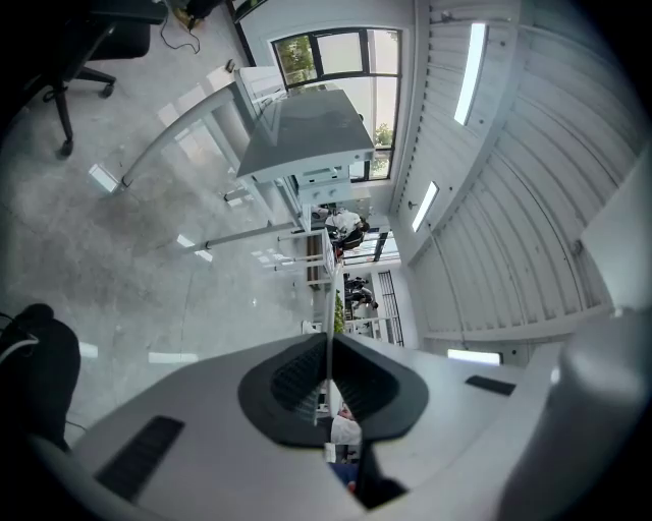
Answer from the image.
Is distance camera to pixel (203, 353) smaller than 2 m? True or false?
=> true
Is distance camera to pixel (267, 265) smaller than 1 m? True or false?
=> false
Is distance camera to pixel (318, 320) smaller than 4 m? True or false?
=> true
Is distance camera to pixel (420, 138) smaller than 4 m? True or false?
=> true
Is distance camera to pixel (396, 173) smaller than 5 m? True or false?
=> true
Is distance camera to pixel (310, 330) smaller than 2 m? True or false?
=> false
